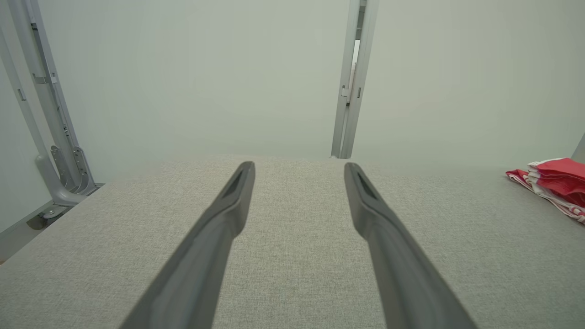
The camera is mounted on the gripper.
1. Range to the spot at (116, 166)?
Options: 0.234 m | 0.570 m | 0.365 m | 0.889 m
0.889 m
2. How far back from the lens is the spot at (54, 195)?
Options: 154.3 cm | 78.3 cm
78.3 cm
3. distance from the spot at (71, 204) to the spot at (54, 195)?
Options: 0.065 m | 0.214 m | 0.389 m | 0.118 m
0.065 m
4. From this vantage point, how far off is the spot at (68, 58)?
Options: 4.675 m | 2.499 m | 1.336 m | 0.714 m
0.714 m
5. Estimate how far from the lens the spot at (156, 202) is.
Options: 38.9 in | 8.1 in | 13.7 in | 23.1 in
13.7 in
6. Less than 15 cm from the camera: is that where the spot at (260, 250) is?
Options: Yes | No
No
